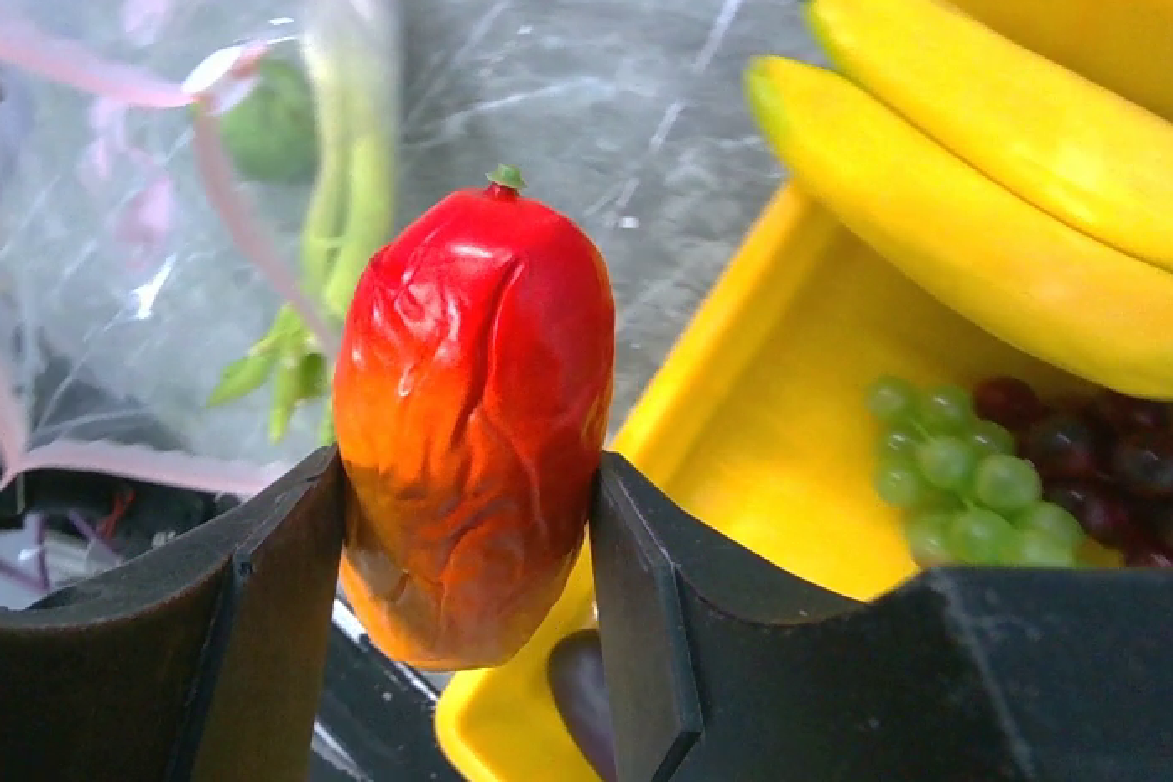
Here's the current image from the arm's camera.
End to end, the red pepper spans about 92 millimeters.
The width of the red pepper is 48 millimeters.
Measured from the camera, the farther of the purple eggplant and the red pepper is the purple eggplant.
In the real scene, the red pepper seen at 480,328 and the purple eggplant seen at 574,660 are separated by 232 millimeters, point to point.
